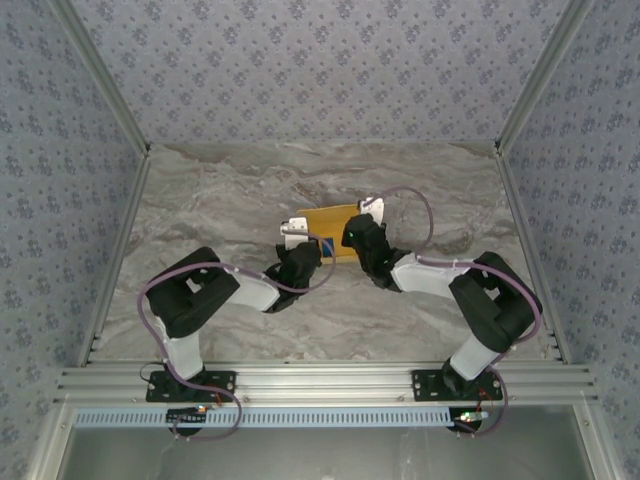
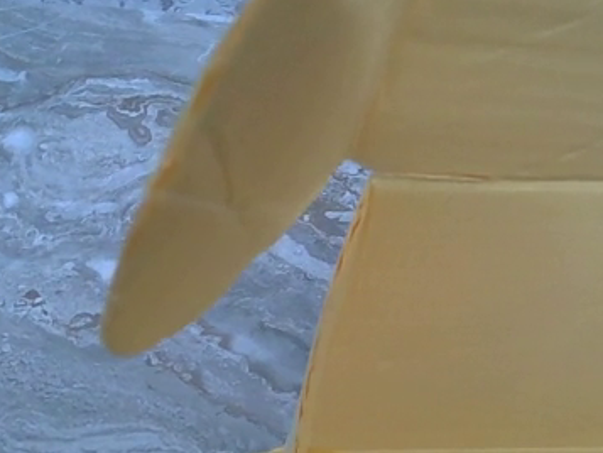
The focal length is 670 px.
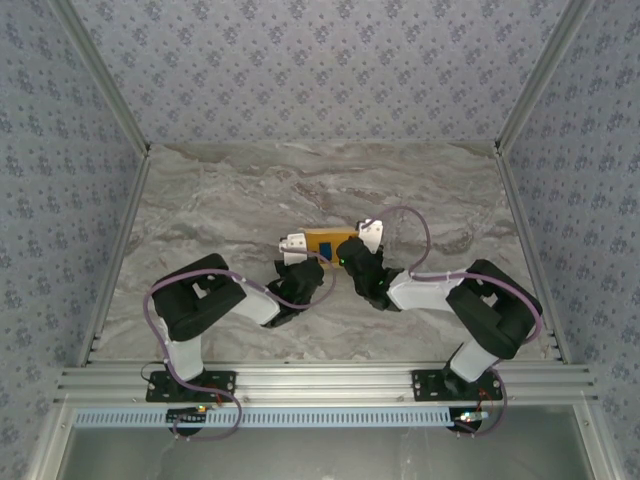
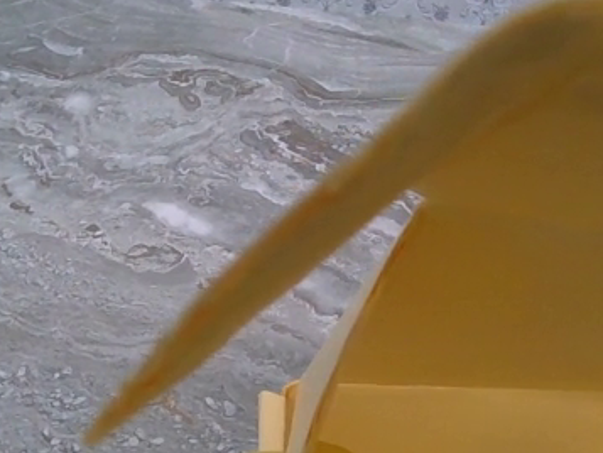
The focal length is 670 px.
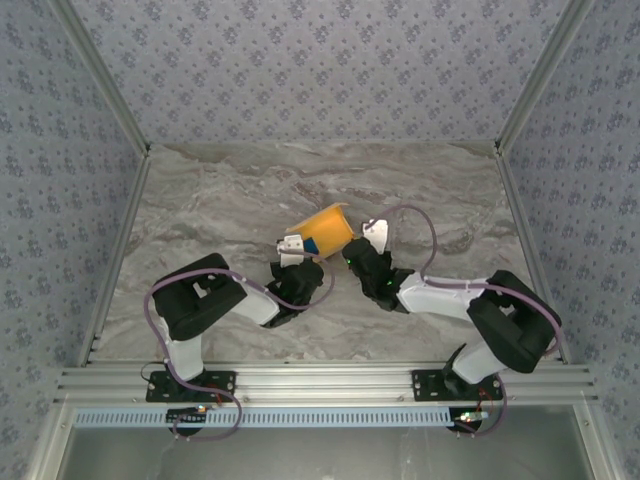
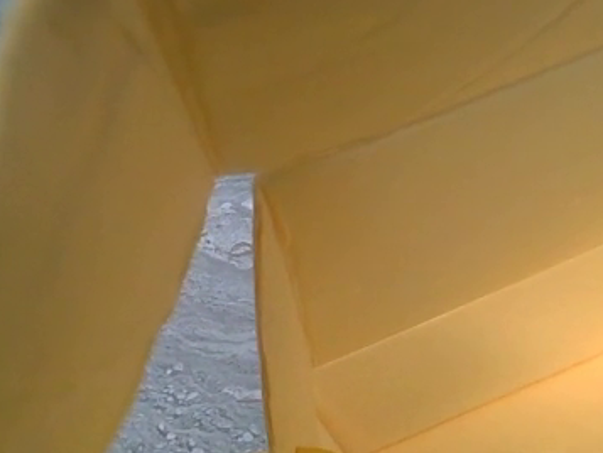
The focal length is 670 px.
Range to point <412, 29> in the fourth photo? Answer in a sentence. The camera is 45.1 cm from point <412, 29> in the fourth photo.
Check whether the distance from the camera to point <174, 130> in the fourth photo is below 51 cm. Yep.
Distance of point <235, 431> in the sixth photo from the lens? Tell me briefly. Roughly 18.7 cm.
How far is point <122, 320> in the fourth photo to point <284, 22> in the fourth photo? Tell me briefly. approx 28.2 cm
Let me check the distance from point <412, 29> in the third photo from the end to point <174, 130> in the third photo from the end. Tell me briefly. Around 20.5 cm, point to point.
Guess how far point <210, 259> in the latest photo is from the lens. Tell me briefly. About 24.8 cm.
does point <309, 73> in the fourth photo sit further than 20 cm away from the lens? Yep.
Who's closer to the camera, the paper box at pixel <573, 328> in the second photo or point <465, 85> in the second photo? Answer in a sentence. The closer one is point <465, 85> in the second photo.
